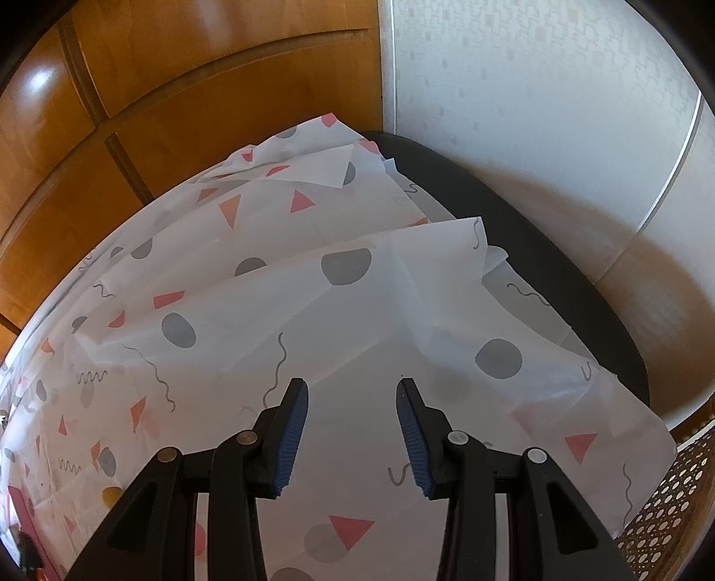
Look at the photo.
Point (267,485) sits 61 millimetres from the camera.
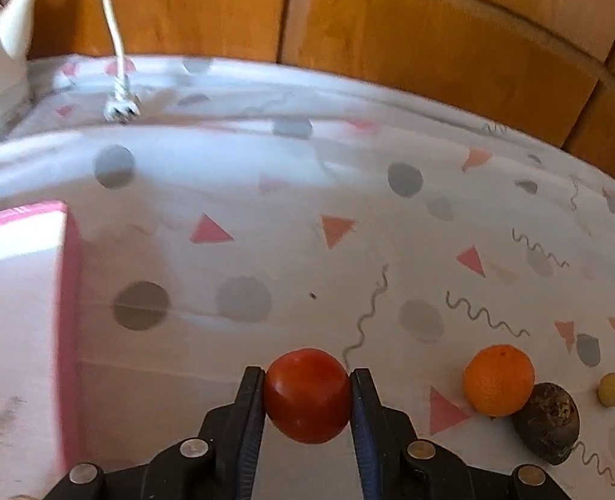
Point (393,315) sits 209 millimetres from the camera.
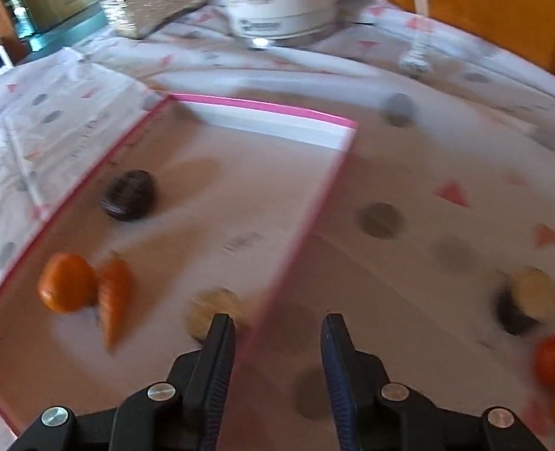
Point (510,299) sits 175 millimetres from the camera.
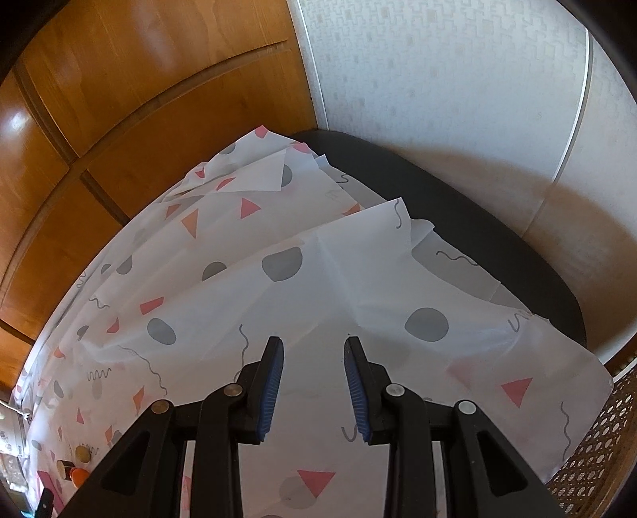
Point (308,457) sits 148 millimetres from the camera.
